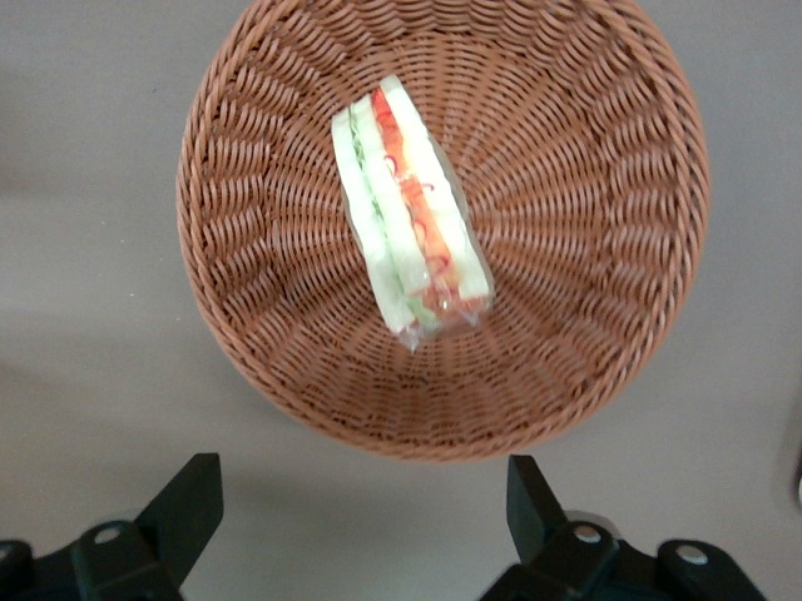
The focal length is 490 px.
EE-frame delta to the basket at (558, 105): 10.4 centimetres right, 14.9 centimetres up, 15.0 centimetres forward
